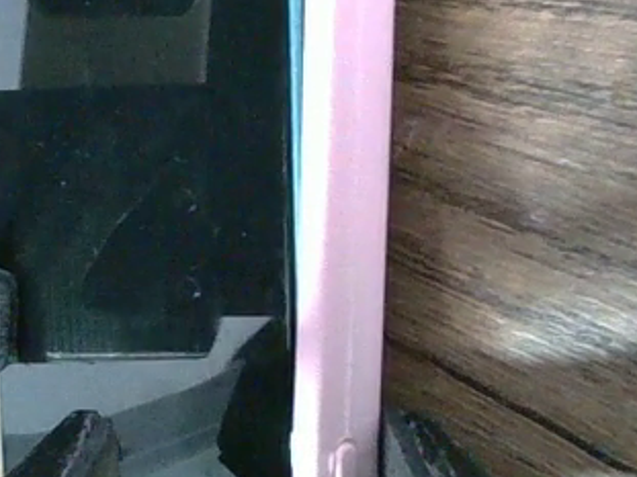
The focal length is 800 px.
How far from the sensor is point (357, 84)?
84 mm

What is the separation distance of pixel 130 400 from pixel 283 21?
2.25 inches

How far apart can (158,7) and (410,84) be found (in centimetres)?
3.2

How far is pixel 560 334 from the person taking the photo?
8.9cm

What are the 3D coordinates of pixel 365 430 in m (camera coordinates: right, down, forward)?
(0.005, 0.021, 0.093)

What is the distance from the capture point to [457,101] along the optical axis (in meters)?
0.092

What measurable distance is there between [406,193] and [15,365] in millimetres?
73

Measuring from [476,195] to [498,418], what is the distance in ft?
0.083

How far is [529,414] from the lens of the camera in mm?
92

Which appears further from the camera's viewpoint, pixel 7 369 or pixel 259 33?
pixel 7 369

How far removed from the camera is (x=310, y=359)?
0.289ft

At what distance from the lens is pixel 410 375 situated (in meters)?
0.102

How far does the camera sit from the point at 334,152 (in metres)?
0.084

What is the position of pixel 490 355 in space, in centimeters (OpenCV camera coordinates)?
(1.9, 1.3, 9.4)

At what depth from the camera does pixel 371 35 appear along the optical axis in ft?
0.276

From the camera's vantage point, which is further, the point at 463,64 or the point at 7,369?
the point at 7,369

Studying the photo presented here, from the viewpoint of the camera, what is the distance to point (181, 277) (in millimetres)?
100

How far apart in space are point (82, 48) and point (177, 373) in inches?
1.82

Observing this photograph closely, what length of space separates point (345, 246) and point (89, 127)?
1.74 inches

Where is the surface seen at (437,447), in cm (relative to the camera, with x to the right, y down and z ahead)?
(1.2, 2.1, 8.5)

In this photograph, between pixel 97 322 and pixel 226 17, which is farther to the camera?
pixel 97 322
